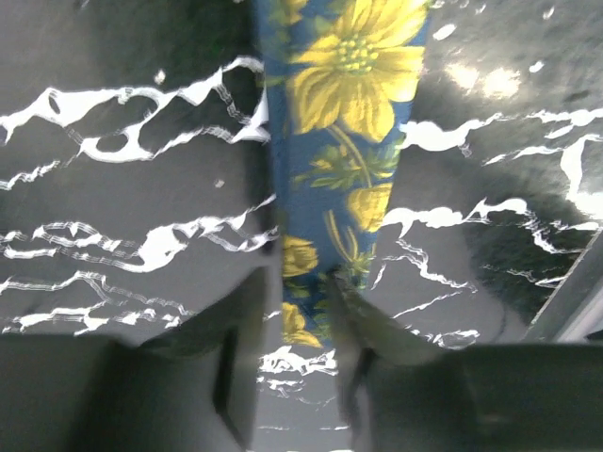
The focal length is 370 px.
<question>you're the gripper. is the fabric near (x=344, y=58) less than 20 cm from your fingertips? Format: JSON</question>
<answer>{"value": true}</answer>
